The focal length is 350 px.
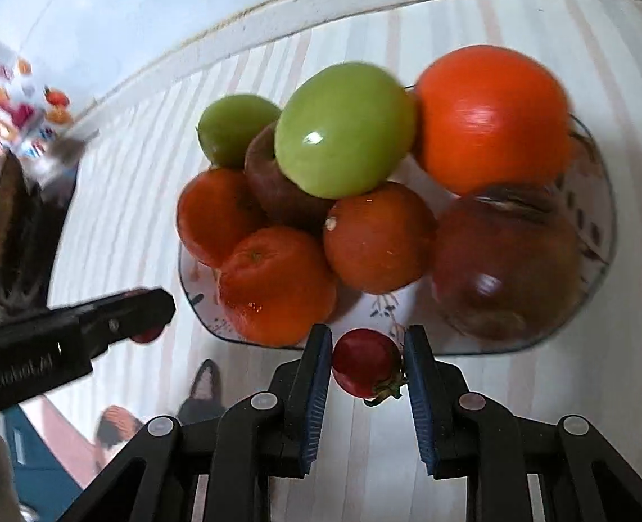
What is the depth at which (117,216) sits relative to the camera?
0.377 meters

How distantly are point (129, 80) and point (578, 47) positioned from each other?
55.1cm

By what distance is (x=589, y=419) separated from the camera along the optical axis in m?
0.125

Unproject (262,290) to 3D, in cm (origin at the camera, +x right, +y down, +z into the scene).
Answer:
(-2.8, 1.4, 16.3)

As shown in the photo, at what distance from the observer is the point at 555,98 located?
10.8 centimetres

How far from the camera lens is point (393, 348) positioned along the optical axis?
123 millimetres

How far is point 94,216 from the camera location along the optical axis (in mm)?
415

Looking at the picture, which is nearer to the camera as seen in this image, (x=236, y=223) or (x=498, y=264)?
(x=498, y=264)

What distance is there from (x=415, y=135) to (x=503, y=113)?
0.041 metres

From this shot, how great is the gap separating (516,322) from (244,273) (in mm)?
124

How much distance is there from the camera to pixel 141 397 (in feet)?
0.909

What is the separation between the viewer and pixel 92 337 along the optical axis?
0.106 meters

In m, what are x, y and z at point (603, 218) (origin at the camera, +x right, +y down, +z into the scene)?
(0.135, -0.019, 0.126)

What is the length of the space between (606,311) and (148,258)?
369 millimetres

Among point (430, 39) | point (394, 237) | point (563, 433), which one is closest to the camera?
point (563, 433)

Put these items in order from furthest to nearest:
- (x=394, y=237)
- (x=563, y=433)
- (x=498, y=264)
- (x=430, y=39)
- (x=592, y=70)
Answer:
(x=430, y=39) > (x=592, y=70) > (x=394, y=237) > (x=498, y=264) > (x=563, y=433)

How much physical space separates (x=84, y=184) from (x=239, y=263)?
1.587ft

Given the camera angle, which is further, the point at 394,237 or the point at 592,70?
the point at 592,70

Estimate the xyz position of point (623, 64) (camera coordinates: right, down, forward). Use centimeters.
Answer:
(21.9, -14.6, 15.1)

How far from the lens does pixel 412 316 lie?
0.175 m

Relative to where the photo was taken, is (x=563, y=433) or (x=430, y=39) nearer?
(x=563, y=433)

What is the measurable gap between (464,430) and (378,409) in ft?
0.399

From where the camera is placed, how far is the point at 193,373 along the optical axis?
0.827 feet
